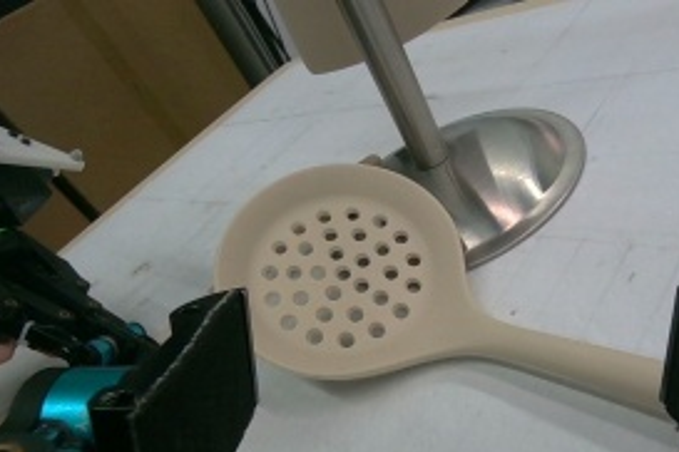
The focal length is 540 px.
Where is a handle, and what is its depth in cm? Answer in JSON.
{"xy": [620, 376], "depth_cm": 15.6}
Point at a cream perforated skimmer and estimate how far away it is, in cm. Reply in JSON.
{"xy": [341, 244], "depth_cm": 23.5}
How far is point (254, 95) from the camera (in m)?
0.64
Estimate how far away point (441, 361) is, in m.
0.20
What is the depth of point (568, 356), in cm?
16.8
